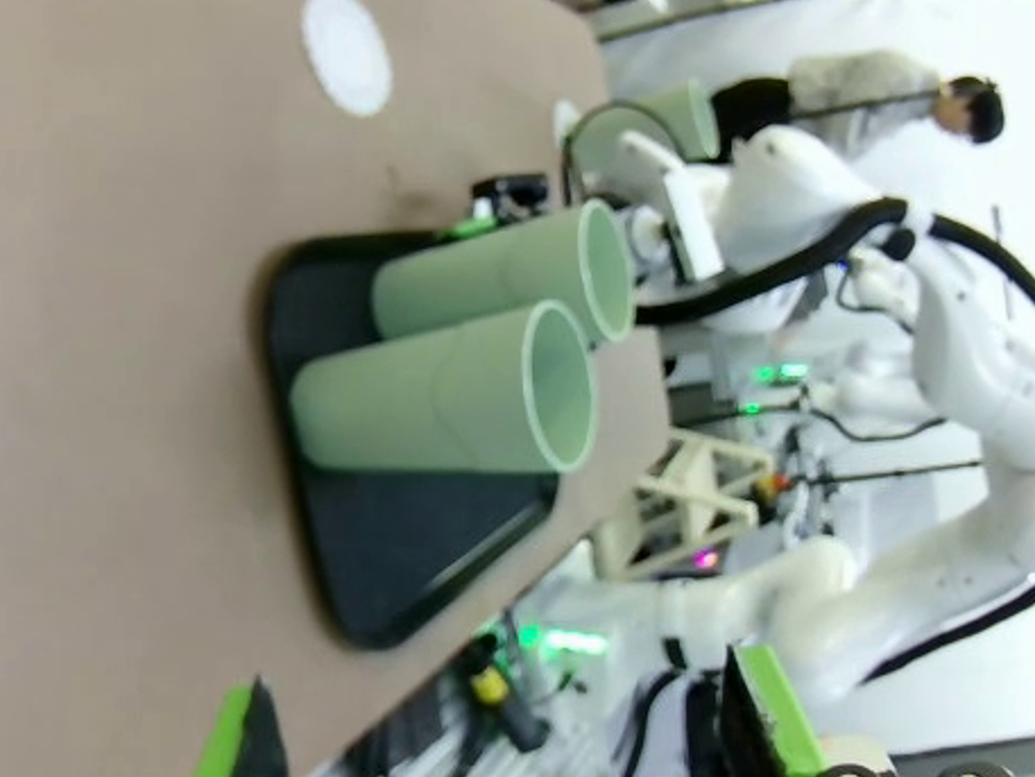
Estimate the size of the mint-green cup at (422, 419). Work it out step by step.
Physical size: about 17.0 cm
Endpoints: (301, 450), (591, 377)
Size in pixels = sqrt((591 - 301)^2 + (450 - 377)^2) = 299 px
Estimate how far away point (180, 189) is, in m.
0.422
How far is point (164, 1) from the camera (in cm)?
41.8
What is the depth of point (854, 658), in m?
0.804
